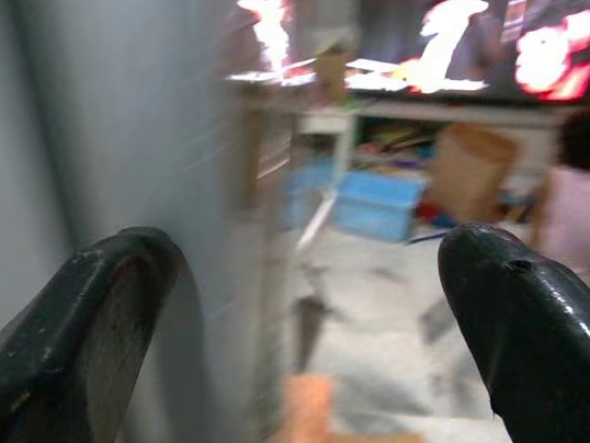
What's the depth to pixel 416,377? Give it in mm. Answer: ~1018mm
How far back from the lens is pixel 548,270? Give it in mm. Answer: ~73mm
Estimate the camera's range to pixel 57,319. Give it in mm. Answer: ~62mm
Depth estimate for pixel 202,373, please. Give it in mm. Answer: ~106mm
